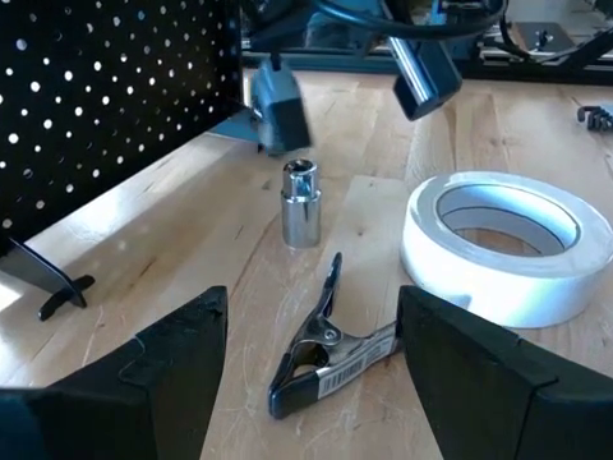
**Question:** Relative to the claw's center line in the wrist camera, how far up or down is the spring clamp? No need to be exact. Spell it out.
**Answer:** Down by six centimetres

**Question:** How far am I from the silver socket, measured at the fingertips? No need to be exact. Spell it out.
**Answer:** Sixteen centimetres

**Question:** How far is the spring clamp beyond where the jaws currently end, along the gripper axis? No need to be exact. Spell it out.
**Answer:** Seven centimetres

